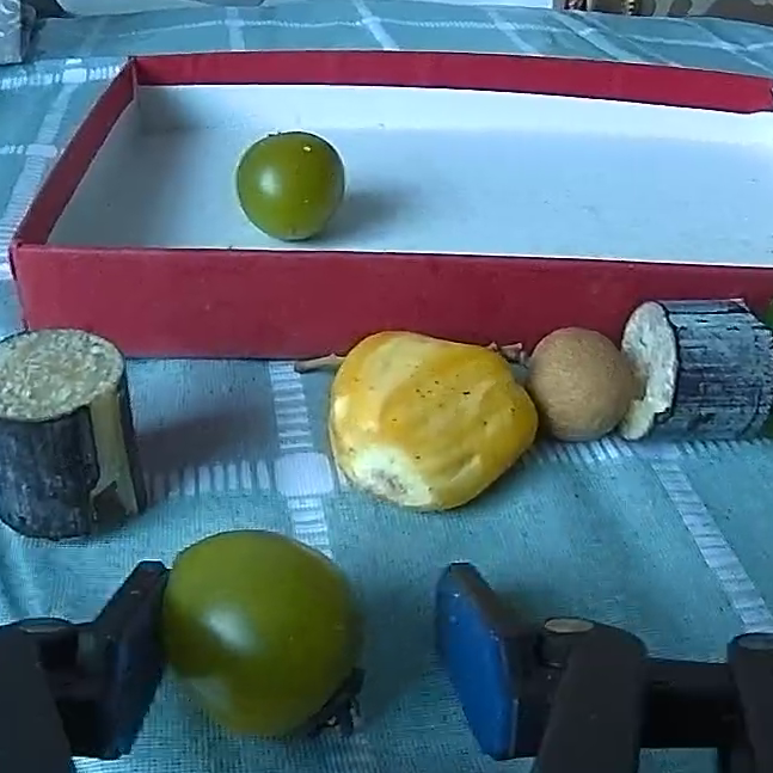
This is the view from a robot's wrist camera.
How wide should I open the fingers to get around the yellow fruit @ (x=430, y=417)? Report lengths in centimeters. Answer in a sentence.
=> The yellow fruit @ (x=430, y=417) is approximately 4.7cm in width.
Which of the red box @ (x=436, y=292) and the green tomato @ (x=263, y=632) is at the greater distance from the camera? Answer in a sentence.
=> As for the red box @ (x=436, y=292) and the green tomato @ (x=263, y=632), the farther away is the red box.
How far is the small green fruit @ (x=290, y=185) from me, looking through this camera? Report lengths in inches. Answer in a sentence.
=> Looking through the camera, the small green fruit @ (x=290, y=185) is about 10.7in away.
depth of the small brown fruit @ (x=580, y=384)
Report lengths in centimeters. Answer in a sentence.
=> From where the picture was taken, the small brown fruit @ (x=580, y=384) is about 20.2cm away.
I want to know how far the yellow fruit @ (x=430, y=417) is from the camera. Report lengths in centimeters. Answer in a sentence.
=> Measured from the camera, the yellow fruit @ (x=430, y=417) is 18.9cm away.
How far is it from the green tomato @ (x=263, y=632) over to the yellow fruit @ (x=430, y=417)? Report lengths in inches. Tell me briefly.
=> Straight-line distance, the green tomato @ (x=263, y=632) to the yellow fruit @ (x=430, y=417): 2.9in.
